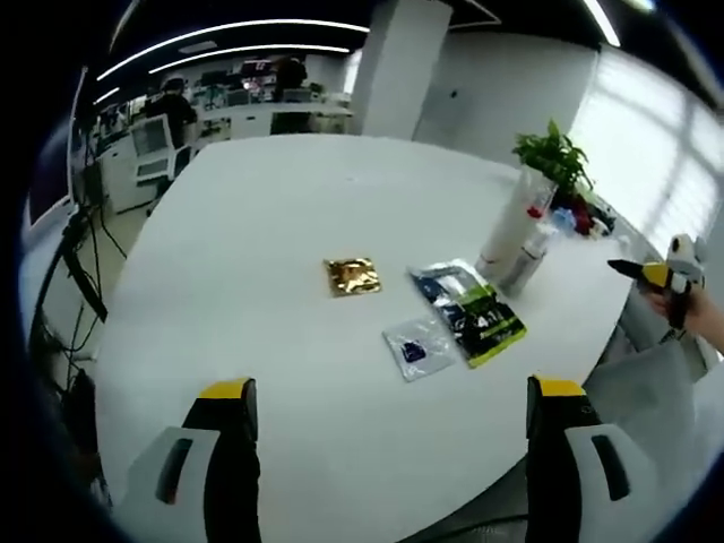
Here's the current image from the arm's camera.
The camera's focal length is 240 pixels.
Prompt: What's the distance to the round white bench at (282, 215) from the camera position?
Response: 369 millimetres

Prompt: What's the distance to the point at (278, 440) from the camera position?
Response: 149 millimetres

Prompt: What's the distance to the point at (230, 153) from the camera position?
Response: 588 millimetres

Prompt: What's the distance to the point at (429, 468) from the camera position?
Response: 155 millimetres

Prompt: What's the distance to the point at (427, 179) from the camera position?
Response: 655 millimetres

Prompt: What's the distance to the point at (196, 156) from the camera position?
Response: 553 millimetres

